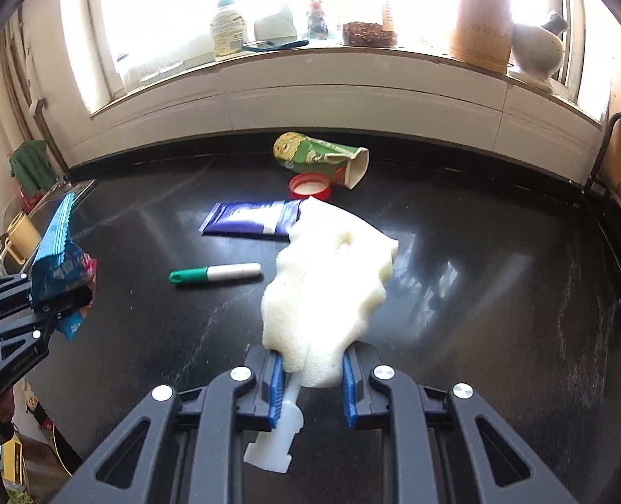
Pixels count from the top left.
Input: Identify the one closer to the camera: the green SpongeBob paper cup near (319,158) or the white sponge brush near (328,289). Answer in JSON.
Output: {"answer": "white sponge brush"}
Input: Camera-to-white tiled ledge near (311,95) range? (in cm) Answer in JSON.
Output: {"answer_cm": 34.1}
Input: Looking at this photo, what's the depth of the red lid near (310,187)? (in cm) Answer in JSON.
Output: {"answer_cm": 31.3}
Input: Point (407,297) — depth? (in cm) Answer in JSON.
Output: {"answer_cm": 21.4}
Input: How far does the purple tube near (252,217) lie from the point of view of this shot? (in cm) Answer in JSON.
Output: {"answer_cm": 28.5}
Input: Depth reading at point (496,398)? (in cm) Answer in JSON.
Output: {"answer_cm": 14.1}
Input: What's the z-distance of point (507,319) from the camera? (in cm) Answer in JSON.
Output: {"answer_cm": 18.4}
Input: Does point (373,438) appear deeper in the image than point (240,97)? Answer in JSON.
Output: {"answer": false}
